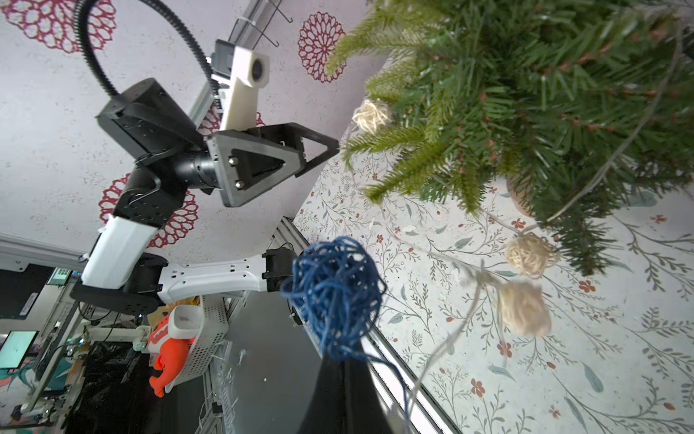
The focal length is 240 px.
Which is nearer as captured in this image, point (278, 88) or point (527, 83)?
point (527, 83)

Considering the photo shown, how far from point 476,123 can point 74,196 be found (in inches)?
31.83

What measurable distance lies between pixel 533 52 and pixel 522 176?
90 mm

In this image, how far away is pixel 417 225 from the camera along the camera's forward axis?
1.619ft

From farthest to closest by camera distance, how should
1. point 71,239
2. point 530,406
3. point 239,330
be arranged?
point 239,330 > point 71,239 > point 530,406

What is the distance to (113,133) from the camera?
0.241m

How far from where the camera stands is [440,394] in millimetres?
363

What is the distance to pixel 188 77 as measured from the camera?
0.595 meters

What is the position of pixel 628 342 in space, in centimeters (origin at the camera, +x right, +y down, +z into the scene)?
(31.0, 13.2, 26.4)

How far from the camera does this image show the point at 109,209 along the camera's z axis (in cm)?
59.5

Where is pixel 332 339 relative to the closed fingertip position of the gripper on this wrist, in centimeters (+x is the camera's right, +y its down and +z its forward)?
(-0.5, -0.9, -1.0)

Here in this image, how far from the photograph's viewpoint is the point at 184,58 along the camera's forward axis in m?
0.579

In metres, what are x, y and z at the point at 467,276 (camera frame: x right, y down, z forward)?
(0.202, 0.097, 0.397)

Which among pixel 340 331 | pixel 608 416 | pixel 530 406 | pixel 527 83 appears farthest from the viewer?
pixel 530 406

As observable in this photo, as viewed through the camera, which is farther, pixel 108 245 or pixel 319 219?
pixel 319 219

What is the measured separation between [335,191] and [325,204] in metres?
0.048

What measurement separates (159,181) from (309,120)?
590mm

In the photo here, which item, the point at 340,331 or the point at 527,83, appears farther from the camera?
the point at 527,83

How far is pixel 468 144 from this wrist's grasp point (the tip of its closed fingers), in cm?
15.0

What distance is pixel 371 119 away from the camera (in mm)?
215

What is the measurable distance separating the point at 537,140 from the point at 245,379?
32.66 inches

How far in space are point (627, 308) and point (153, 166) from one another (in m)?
0.555

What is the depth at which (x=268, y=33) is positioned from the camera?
652mm

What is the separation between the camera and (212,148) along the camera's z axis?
0.713 feet

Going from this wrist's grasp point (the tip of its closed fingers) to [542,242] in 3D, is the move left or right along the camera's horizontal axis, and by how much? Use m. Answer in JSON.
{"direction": "right", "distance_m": 0.151}

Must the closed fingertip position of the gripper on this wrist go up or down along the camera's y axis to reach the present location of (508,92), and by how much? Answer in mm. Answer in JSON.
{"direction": "up", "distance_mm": 125}

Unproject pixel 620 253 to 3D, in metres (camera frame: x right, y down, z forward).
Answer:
(0.332, 0.046, 0.290)
